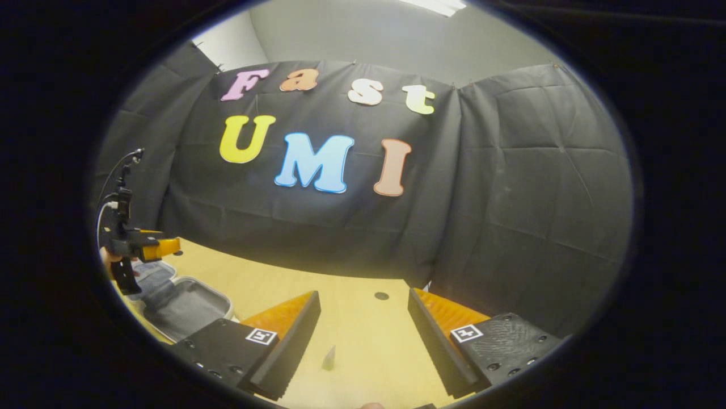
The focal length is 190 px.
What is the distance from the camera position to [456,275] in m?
0.698

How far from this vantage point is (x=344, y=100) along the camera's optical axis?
80.0 cm

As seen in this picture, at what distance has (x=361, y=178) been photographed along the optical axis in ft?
2.696

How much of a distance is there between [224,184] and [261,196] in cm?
25.5

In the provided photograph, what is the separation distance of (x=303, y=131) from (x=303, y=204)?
41.4 centimetres

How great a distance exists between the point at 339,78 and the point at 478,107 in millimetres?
841

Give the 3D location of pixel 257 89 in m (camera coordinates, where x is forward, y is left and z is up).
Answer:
(0.724, 0.661, 0.846)

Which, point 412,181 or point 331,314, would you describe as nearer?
point 331,314

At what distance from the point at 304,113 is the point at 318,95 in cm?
15.8

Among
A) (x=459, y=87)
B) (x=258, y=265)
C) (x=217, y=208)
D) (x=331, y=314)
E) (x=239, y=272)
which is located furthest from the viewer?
(x=459, y=87)

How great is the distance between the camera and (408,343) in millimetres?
346

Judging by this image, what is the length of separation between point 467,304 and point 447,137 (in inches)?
37.78

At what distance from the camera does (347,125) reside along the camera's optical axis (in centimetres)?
80.6

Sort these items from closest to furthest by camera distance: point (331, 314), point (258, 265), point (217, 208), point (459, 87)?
point (331, 314) < point (258, 265) < point (217, 208) < point (459, 87)

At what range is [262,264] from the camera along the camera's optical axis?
0.629 meters

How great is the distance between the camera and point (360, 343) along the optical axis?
13.39 inches

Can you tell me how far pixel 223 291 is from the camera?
1.256 ft

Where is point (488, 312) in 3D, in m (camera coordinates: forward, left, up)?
(0.482, -0.505, -0.473)

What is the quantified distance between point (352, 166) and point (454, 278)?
760mm

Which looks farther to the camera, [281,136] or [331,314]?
[281,136]

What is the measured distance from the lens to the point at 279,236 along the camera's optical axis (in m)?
0.778

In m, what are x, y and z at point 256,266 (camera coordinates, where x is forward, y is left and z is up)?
(0.603, 0.437, -0.260)
